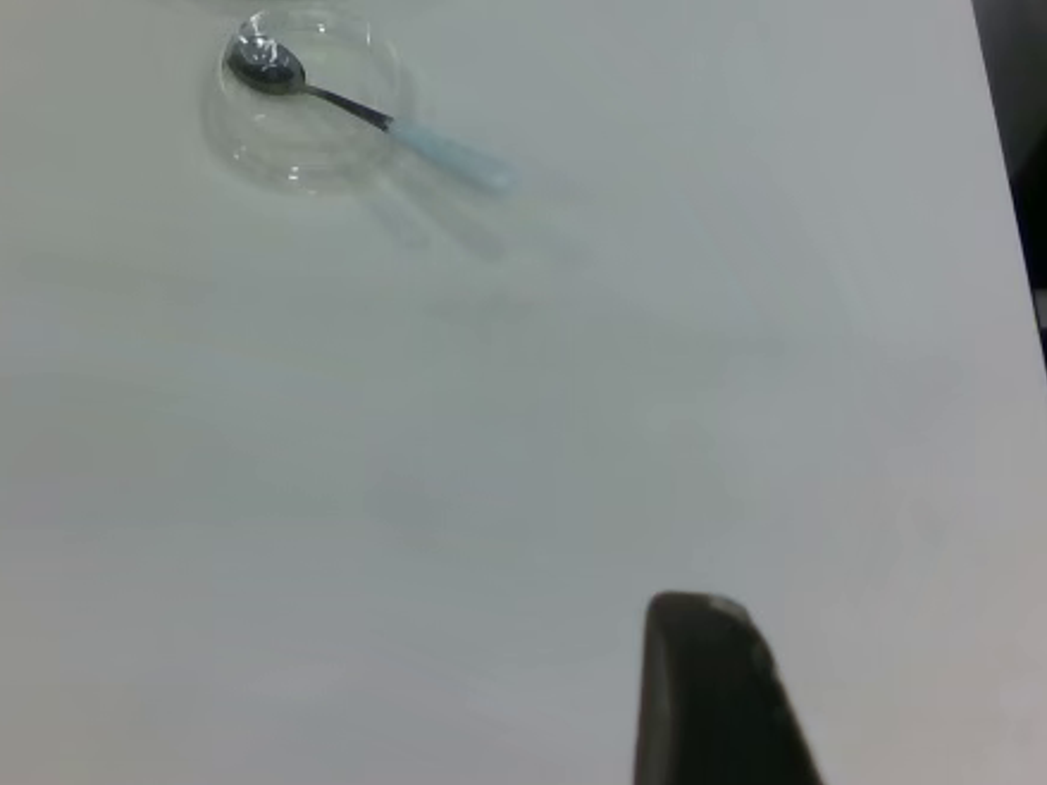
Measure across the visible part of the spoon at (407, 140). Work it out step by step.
Actual size ≈ 12.7 cm
Edge pixels: (232, 48), (504, 192)
Apparent size = sqrt((504 - 232)^2 + (192 - 48)^2) = 308 px
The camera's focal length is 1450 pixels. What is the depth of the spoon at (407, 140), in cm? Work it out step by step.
Depth = focal length * actual size / apparent size = 1450 * 12.7 / 308 = 59.8 cm
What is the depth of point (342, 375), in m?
0.525
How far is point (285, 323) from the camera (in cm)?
53.4
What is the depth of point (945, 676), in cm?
48.1
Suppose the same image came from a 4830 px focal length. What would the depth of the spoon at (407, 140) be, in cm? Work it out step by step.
Depth = focal length * actual size / apparent size = 4830 * 12.7 / 308 = 199.2 cm
